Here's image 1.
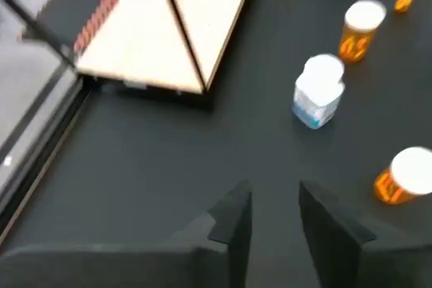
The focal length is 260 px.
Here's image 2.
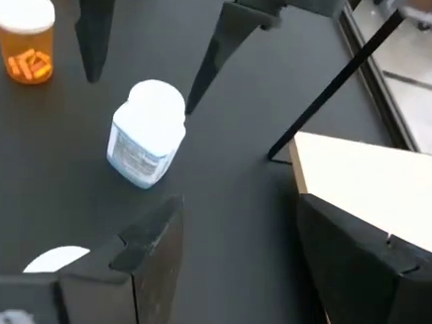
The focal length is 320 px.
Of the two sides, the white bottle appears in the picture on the left.
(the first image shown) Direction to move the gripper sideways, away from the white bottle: left.
